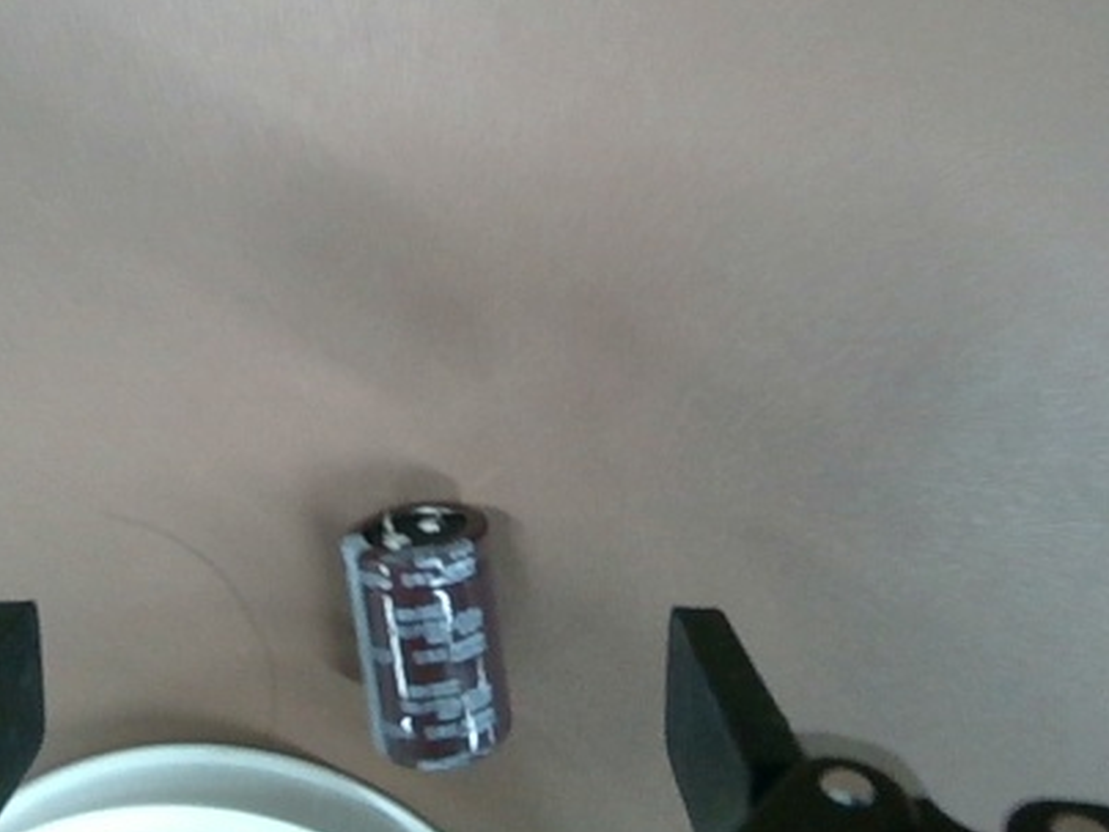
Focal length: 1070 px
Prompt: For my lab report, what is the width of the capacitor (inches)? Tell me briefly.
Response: A gripper closing on the capacitor needs an opening of about 1.1 inches.

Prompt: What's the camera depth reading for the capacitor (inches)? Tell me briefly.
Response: Along the camera's viewing axis, the capacitor is 8.2 inches out.

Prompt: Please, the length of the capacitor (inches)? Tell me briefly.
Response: Taking its longest dimension, the capacitor measures about 2.0 inches.

